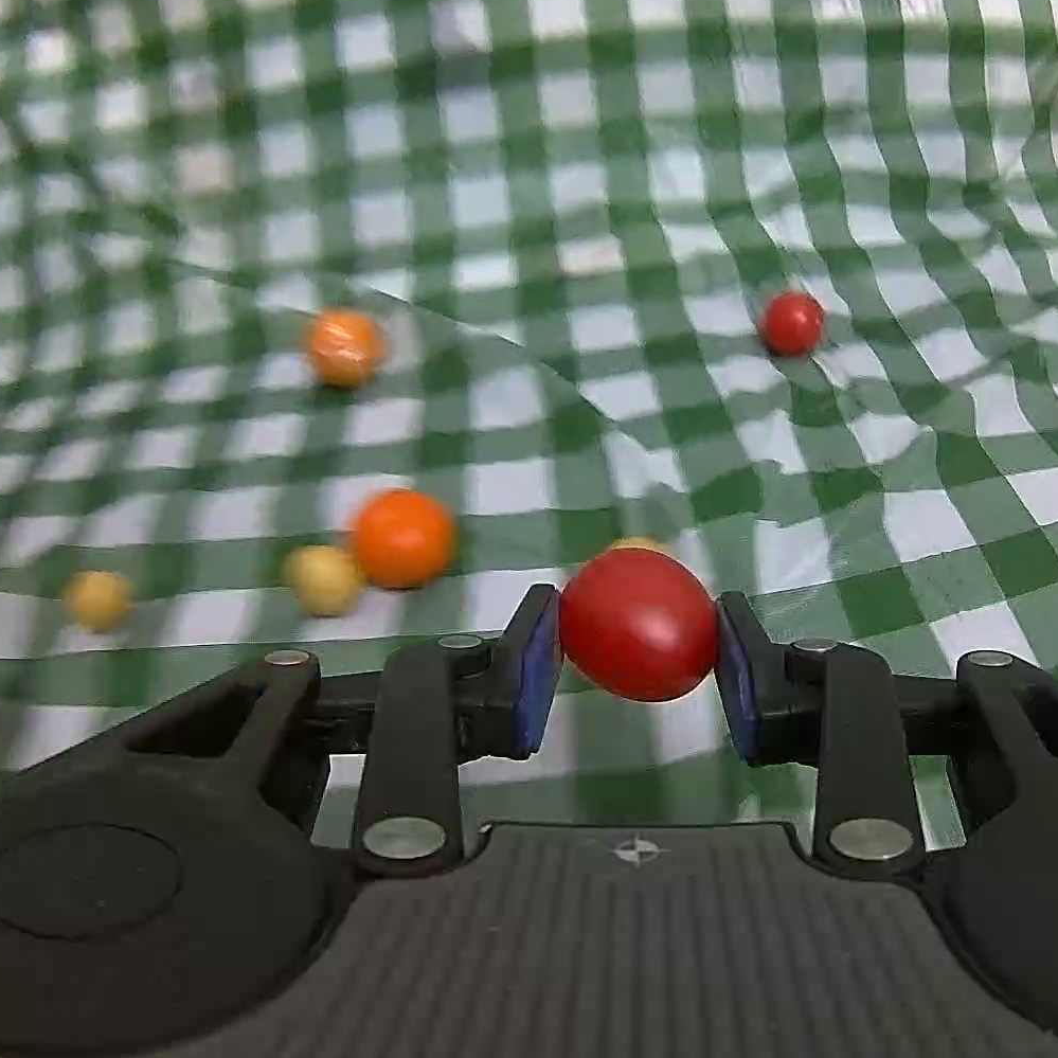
Is the small bare orange at pixel [342, 341]'s center x pixel coordinate greater than the red tomato at pixel [637, 623]'s?
Answer:
No
Towing the small bare orange at pixel [342, 341] and the red tomato at pixel [637, 623] away from the lens together, is the red tomato at pixel [637, 623] the trailing one?
Answer:
Yes
Between the red tomato at pixel [637, 623] and the small bare orange at pixel [342, 341], which has the larger pixel column number, counting from the image's left edge: the small bare orange at pixel [342, 341] or the red tomato at pixel [637, 623]?
Answer:
The red tomato
If the gripper traveled in a straight line from the camera to each object, which trip would be longer, the small bare orange at pixel [342, 341] or the red tomato at pixel [637, 623]?
Answer:
The small bare orange
